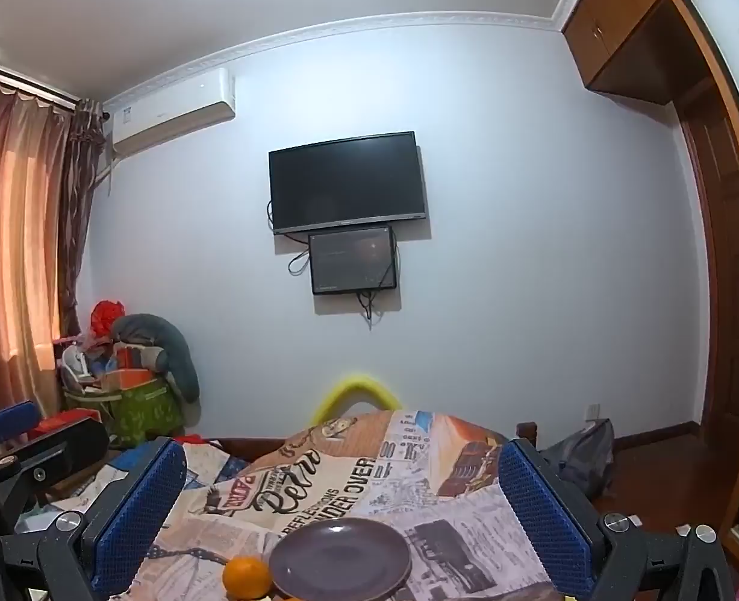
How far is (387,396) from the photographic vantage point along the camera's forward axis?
1762mm

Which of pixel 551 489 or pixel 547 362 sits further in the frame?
pixel 547 362

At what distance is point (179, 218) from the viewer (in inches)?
73.81

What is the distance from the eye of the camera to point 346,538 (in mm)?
475

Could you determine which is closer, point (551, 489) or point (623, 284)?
point (551, 489)

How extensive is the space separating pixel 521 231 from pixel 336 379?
3.850 ft

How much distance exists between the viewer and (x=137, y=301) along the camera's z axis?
1897mm

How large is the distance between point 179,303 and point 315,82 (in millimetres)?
1433

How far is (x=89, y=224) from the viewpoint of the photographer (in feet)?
6.369

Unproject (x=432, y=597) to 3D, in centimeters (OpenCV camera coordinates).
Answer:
(8.4, 35.0, 33.7)

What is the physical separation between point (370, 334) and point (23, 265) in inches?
74.79

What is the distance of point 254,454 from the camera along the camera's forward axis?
3.849 feet

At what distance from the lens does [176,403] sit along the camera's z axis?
177.8 cm

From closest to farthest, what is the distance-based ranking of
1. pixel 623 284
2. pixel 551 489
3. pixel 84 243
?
pixel 551 489 → pixel 623 284 → pixel 84 243

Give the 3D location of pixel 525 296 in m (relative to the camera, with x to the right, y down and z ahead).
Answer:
(0.762, -0.034, 1.713)

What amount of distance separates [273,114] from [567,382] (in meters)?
2.095

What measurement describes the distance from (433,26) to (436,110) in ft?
2.044

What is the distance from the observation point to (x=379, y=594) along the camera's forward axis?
1.106ft

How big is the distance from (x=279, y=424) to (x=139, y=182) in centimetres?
168.3

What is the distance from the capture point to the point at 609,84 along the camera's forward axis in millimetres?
1520

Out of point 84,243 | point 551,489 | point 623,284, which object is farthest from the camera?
point 84,243

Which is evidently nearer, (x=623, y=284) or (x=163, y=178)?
(x=623, y=284)

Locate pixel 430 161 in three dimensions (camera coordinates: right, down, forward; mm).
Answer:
(306, -691, 1744)
